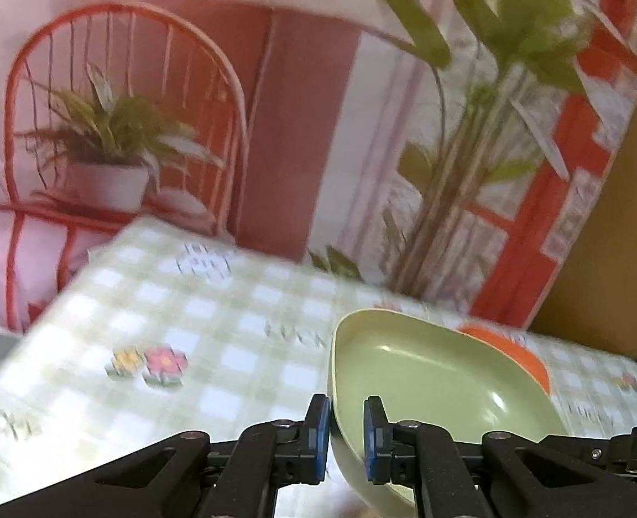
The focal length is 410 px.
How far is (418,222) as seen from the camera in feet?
1.93

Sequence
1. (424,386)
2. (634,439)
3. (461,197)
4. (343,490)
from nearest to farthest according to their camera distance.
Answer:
(634,439) → (424,386) → (343,490) → (461,197)

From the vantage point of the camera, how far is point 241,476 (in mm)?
73

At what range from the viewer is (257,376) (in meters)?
0.40

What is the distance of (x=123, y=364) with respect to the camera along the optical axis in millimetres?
364

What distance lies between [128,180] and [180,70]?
7.75 inches

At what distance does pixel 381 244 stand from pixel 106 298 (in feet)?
1.28

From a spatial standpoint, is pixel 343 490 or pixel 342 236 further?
pixel 342 236

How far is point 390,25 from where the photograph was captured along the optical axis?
1.435ft

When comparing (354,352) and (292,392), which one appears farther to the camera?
(292,392)

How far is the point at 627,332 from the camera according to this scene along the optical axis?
61.4 cm

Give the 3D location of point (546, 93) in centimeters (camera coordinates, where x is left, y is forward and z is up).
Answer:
(-29.2, 45.5, 22.7)

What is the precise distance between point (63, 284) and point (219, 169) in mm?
355

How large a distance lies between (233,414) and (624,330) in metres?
0.70

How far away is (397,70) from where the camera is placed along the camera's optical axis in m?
0.47

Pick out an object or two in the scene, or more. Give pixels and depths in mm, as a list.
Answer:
- table [186, 331]: 427 mm
- green square plate [434, 387]: 207 mm
- printed backdrop [186, 99]: 508 mm

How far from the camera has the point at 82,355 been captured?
0.36 metres

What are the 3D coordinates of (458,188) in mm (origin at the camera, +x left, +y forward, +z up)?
(-191, 547, 100)
